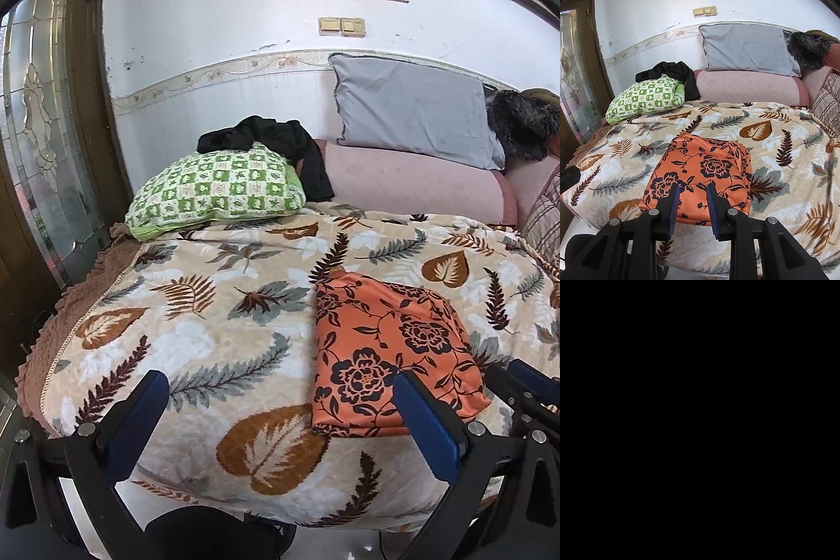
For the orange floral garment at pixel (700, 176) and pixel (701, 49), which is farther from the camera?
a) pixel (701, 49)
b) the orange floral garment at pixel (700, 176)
a)
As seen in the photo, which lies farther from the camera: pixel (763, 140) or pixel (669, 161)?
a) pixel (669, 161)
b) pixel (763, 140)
b)
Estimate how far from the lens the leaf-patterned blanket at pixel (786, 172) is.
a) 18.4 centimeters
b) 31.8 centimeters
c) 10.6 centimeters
b)
